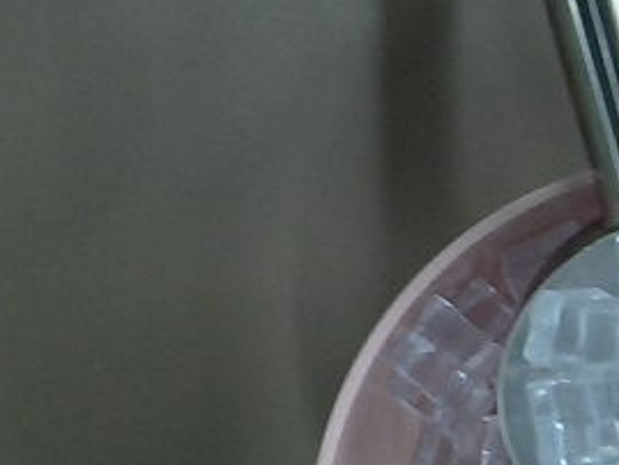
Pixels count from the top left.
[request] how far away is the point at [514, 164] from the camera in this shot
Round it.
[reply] That's 37 centimetres.
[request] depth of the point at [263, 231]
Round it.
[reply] Somewhere near 37 centimetres.
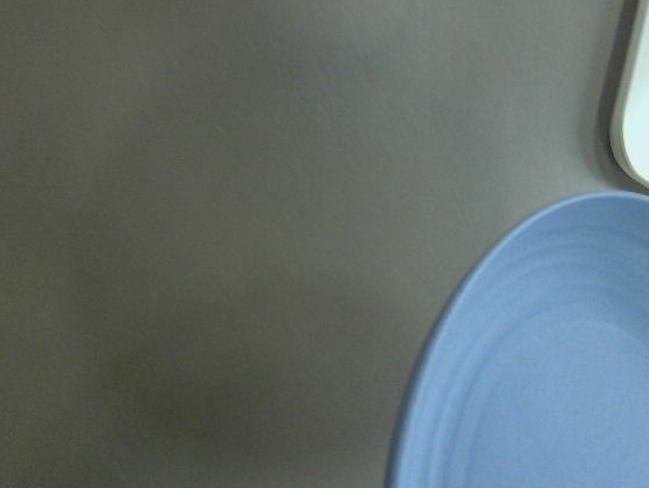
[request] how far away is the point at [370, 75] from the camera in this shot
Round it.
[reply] That's 27 centimetres.
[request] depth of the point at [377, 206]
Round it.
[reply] Somewhere near 27 centimetres.
